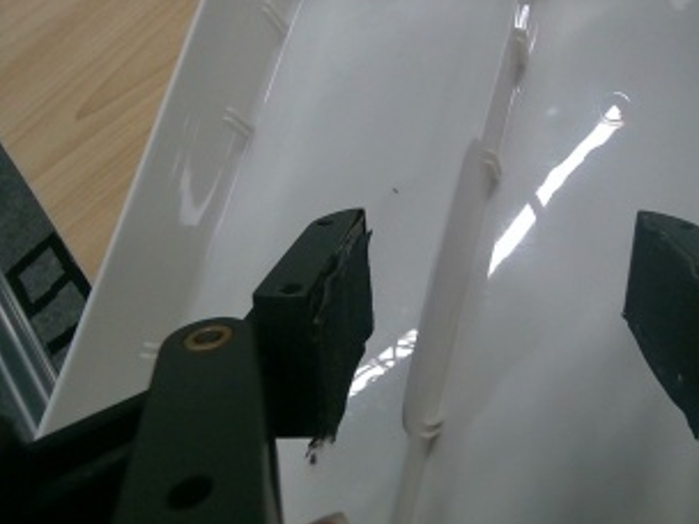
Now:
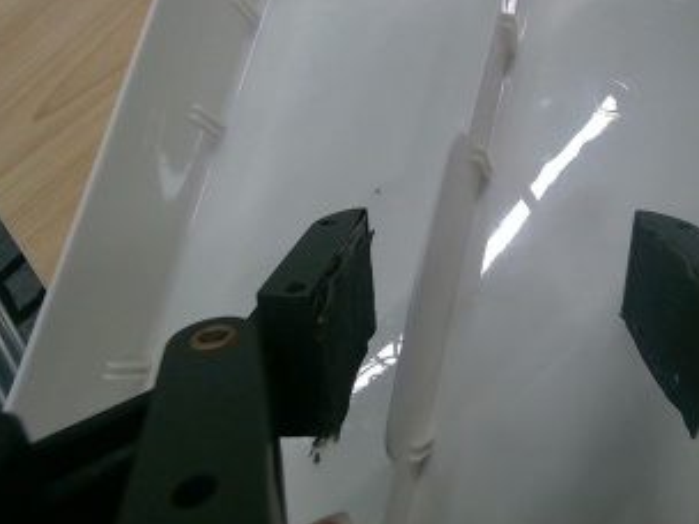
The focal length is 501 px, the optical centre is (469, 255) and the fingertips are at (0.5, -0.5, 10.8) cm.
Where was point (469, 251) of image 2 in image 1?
[478, 251]
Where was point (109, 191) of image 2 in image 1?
[151, 186]
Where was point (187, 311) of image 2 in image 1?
[214, 302]
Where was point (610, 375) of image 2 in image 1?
[611, 375]
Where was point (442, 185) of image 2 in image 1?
[455, 187]
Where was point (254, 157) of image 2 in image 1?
[280, 158]
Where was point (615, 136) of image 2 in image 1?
[618, 144]
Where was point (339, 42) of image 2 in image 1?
[361, 51]
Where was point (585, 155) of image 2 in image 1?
[590, 161]
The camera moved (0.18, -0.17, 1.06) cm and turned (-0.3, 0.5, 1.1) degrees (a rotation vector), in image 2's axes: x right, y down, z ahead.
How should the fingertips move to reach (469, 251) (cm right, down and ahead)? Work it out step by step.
Match in image 1: (478, 251)
Lens distortion: small
With the camera's turn undone = (478, 251) rotated by (0.3, -0.5, -1.1) degrees = (474, 248)
Shift in x = 474 - 469 = 5 px, too small to triangulate
Depth: about 13.4 cm
Right of the camera = (x - centre x) * depth / focal length = (469 - 469) * 13.4 / 501 = 0.0 cm
Down from the camera = (y - centre y) * depth / focal length = (251 - 255) * 13.4 / 501 = -0.1 cm
Offset = (right, down, depth) - fingertips = (0.0, -0.1, 13.4) - (0.5, -0.5, 10.8) = (-0.5, 0.4, 2.6) cm
Would closing now pinch that exact spot? no
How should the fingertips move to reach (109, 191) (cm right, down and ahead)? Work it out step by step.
Match in image 1: (151, 186)
Lens distortion: small
With the camera's turn undone = (151, 186) rotated by (0.3, -0.5, -1.1) degrees = (143, 189)
Shift in x = 143 - 109 = 34 px
Pixels from centre = 143 - 469 = -326 px
Depth = (focal length * move right - pixels from centre * move ahead) / shift = (501 * 0.18 - (-326) * 1.06) / 34 = (90.18 - (-345.56)) / 34 = 435.74 / 34 = 12.8 cm
Right of the camera = (x - centre x) * depth / focal length = (109 - 469) * 12.8 / 501 = -9.2 cm
Down from the camera = (y - centre y) * depth / focal length = (191 - 255) * 12.8 / 501 = -1.6 cm
Offset = (right, down, depth) - fingertips = (-9.2, -1.6, 12.8) - (0.5, -0.5, 10.8) = (-9.7, -1.1, 2.0) cm
Would closing now pinch that exact spot? no
